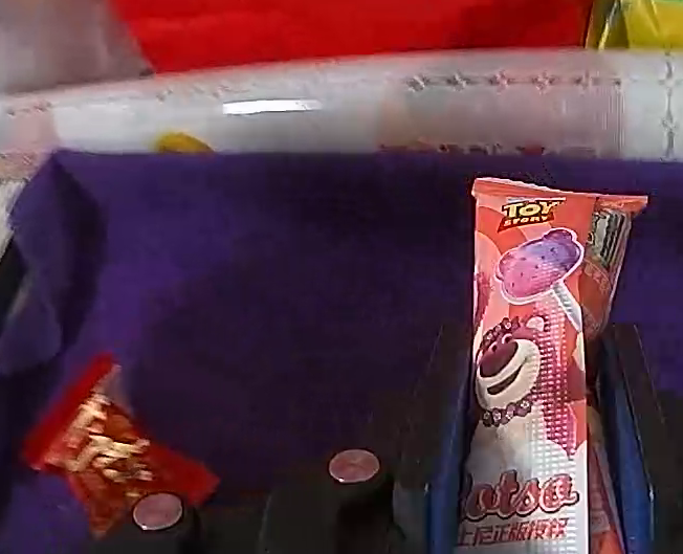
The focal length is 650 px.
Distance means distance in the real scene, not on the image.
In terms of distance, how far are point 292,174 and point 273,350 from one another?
0.209 ft

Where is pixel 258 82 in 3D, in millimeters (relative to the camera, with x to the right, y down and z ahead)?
(-34, -71, 235)

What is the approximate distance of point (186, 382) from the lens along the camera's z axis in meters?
0.239

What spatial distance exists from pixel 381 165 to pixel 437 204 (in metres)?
0.023

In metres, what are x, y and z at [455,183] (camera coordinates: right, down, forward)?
(0.038, -0.031, 0.212)

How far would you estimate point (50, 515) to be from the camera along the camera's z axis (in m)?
0.228

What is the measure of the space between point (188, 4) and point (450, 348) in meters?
0.234

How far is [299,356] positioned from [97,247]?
120 millimetres

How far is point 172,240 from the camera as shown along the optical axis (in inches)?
10.72

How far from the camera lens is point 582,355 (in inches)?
3.72

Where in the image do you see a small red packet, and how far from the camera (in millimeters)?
(112,448), 208 millimeters

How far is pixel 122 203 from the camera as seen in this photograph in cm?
27.9

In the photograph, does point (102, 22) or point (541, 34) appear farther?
point (102, 22)

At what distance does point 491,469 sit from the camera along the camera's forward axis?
9.5 cm

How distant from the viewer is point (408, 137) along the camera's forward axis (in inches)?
8.38

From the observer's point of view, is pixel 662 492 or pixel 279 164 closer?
pixel 662 492

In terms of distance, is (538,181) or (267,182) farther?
(267,182)

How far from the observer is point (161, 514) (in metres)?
0.079
